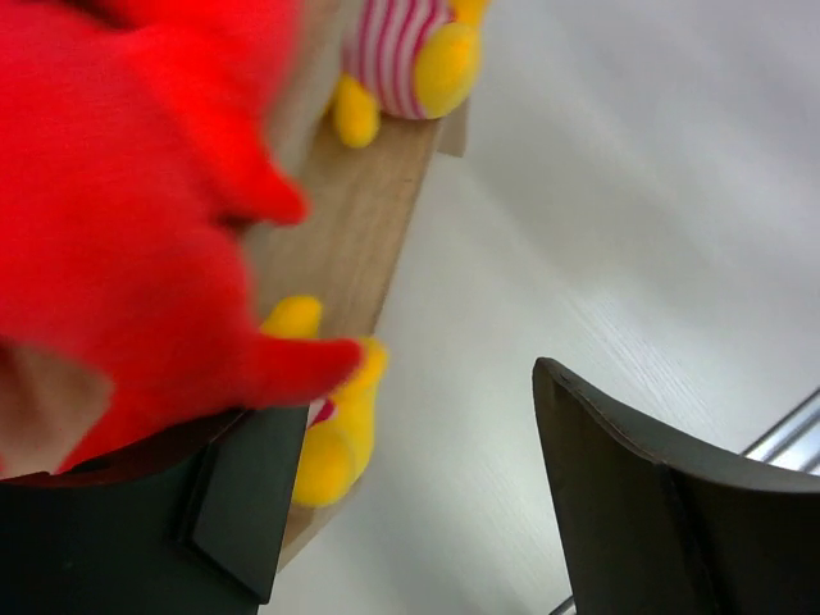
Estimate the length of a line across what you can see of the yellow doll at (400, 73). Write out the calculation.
True span: about 8.4 cm
Edge pixels: (342, 73), (477, 73)
Apparent span = 477 - 342 = 135 px
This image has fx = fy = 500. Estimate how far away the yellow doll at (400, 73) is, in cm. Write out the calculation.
Depth = focal length * true span / apparent span = 500 * 8.4 / 135 = 31.1 cm
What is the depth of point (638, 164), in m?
0.567
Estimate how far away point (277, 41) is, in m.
0.114
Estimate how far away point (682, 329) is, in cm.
53.0
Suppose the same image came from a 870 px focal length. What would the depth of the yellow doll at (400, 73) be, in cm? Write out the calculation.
Depth = focal length * true span / apparent span = 870 * 8.4 / 135 = 54.1 cm
